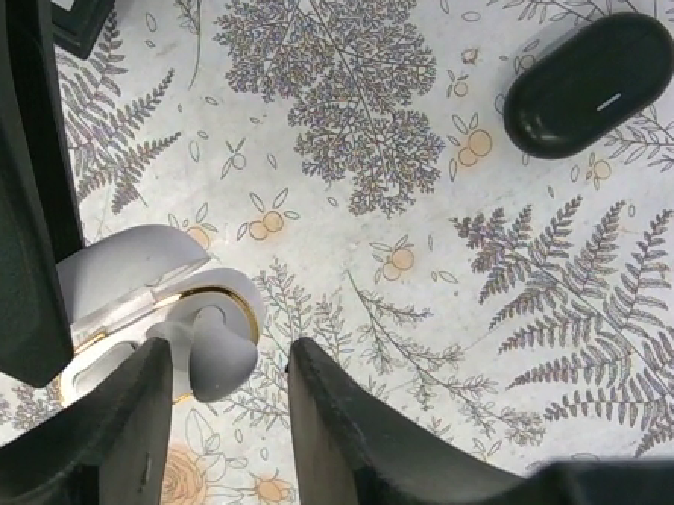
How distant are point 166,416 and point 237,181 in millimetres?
179

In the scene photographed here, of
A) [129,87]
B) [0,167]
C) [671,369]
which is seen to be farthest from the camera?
[671,369]

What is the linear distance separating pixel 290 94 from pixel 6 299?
0.195 metres

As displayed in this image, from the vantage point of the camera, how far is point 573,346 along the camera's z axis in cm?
31.5

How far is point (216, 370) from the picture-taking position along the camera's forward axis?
0.457 feet

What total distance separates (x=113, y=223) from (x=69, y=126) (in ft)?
0.162

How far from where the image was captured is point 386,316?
311 millimetres

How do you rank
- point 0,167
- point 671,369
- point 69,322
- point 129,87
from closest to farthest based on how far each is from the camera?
point 0,167
point 69,322
point 129,87
point 671,369

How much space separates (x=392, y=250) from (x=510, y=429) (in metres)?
0.103

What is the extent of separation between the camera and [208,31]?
0.936ft

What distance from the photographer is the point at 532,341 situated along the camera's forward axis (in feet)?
1.032

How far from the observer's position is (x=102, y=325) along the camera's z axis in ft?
0.448

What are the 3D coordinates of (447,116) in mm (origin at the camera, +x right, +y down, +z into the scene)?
(46, -59, 295)

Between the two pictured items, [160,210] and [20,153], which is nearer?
[20,153]

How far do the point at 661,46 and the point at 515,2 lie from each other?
0.057 m

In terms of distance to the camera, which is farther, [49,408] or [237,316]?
[49,408]

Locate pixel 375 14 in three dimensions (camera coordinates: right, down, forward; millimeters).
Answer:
(15, -101, 286)

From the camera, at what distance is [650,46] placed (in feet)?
0.887

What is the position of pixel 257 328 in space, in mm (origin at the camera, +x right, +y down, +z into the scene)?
(-19, 18, 150)

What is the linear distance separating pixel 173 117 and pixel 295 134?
56 mm

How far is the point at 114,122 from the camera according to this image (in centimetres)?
29.1

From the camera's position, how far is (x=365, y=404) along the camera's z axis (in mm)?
101

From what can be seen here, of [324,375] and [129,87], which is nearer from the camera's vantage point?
[324,375]
